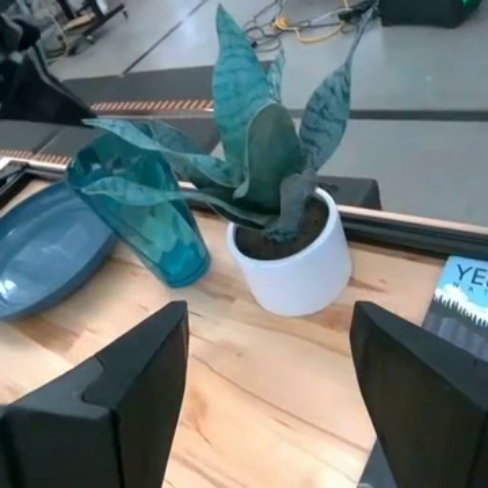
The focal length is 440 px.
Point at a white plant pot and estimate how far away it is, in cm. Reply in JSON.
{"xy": [298, 282], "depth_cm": 36.5}
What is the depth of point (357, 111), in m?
2.196
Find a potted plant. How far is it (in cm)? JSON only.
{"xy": [274, 178], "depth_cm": 28.2}
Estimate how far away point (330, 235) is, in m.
0.353
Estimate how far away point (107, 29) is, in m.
5.013
